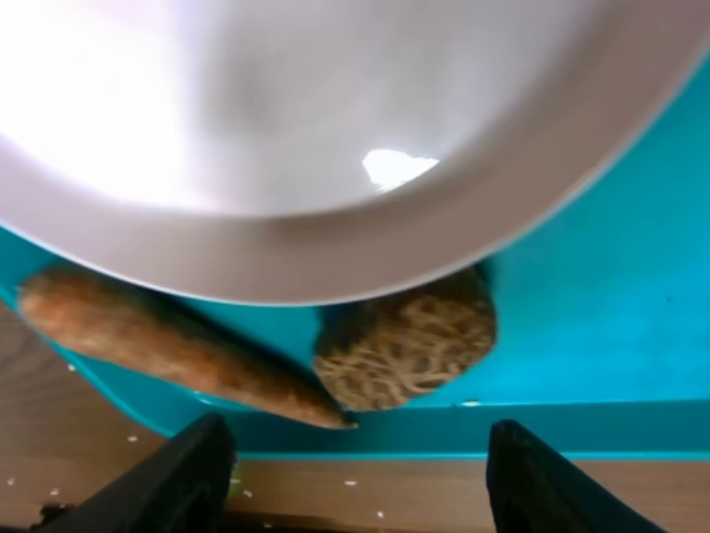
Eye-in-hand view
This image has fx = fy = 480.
**Not the pixel distance, the real one: how far is pixel (337,184) from pixel (197,473)? Answer in cm.**
7cm.

**So how far away from us is pixel (337,184) in this picture? Answer in cm.**
12cm.

**Pixel (546,326) is how far from the camera? Answer in cm.**
15cm.

**Do you think pixel (277,193) or pixel (197,473) is closer to the camera?**
Pixel (197,473).

